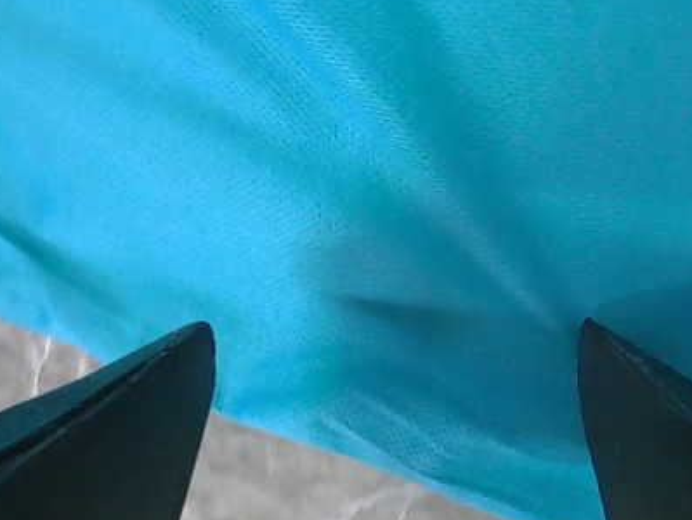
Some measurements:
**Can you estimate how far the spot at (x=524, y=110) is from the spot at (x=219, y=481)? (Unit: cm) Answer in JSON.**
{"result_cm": 15.1}

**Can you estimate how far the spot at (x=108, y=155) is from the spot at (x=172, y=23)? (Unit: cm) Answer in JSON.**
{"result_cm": 4.3}

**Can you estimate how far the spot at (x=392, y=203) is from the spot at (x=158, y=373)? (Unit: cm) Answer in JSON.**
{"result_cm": 6.2}

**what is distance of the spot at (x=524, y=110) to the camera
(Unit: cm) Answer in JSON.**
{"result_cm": 13.3}

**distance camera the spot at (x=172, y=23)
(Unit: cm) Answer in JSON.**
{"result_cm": 16.3}

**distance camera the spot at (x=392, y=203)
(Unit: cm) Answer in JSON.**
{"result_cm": 15.2}

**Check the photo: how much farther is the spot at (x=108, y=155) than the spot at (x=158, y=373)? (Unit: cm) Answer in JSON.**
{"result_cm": 6.4}

